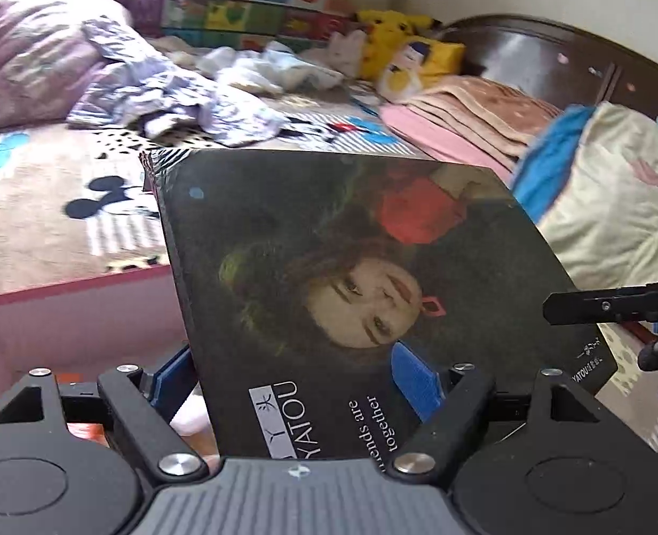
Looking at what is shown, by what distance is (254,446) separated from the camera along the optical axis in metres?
0.11

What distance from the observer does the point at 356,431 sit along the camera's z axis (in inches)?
5.03

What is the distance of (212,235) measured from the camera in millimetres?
151

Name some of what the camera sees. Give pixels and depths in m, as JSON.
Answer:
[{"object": "cream pillow", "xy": [631, 193], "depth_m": 0.622}, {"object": "Mickey Mouse blanket", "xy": [7, 193], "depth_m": 0.516}, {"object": "purple quilt", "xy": [7, 60], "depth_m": 0.660}, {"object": "pink box", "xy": [77, 316], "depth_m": 0.302}, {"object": "large dark box lid", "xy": [354, 280], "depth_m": 0.166}]

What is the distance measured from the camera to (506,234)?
0.24 meters

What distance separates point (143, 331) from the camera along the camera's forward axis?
354mm

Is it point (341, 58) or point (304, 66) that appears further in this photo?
point (341, 58)

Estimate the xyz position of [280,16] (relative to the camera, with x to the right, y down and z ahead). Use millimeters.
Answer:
(-188, -1071, 1462)

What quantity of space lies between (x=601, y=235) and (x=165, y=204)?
29.22 inches

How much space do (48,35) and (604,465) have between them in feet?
3.97

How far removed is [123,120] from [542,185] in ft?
3.13

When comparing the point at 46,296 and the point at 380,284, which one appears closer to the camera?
the point at 380,284

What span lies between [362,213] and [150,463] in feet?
0.51

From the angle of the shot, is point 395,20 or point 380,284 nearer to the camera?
point 380,284

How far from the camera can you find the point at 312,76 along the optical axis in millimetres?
1315

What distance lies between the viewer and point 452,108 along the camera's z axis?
1.06m

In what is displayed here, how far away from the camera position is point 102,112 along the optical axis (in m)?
0.81

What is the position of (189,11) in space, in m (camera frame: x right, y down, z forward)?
(-0.529, -1.000, 1.263)
